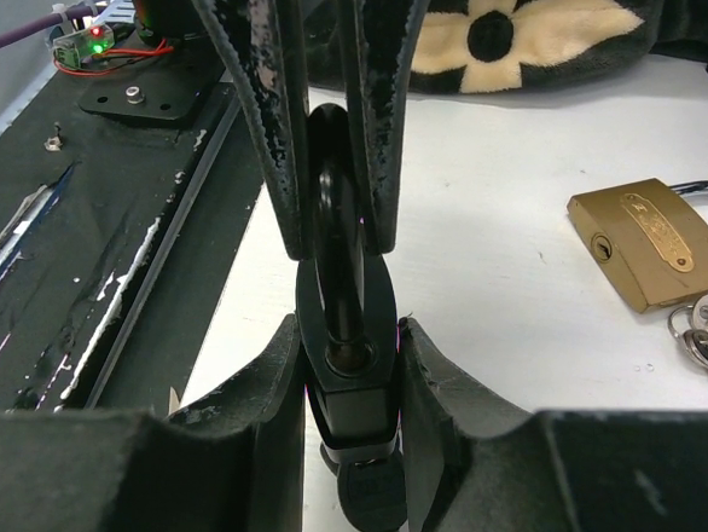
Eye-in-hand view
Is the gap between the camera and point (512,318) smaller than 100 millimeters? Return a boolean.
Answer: false
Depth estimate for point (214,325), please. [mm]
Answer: 210 millimeters
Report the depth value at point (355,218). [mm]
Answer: 83 millimeters
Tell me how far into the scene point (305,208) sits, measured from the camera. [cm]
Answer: 8.1 centimeters
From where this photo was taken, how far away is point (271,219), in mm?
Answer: 245 millimeters
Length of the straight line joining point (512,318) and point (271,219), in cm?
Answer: 12.8 centimeters
